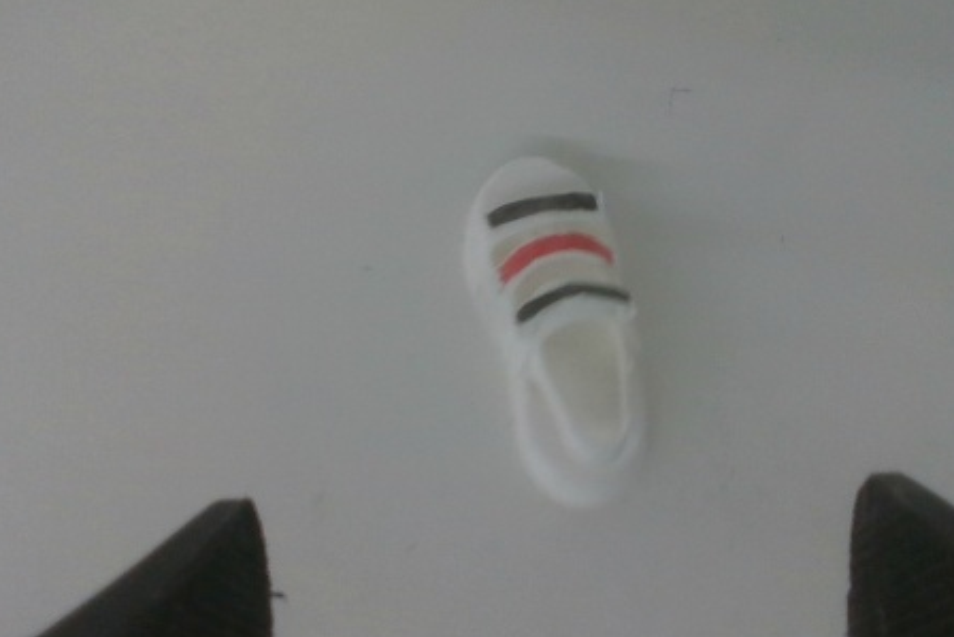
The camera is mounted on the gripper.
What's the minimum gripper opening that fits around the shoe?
1.9in

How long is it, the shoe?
5.4in

